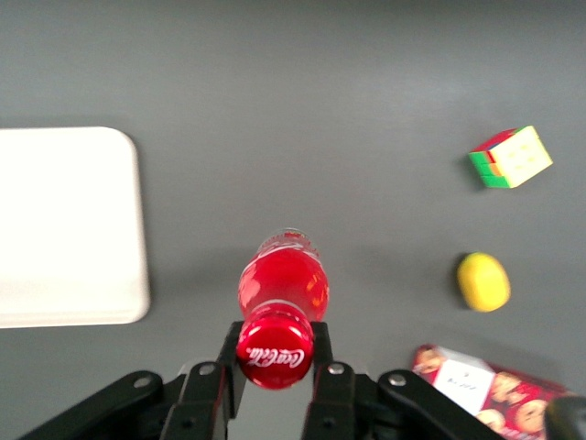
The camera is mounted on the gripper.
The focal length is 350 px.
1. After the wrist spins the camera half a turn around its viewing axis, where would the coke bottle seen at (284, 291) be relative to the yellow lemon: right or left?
Right.
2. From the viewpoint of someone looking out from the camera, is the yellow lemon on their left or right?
Right.
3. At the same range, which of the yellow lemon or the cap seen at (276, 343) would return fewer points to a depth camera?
The cap.
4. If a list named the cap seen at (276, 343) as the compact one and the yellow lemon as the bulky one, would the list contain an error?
No.
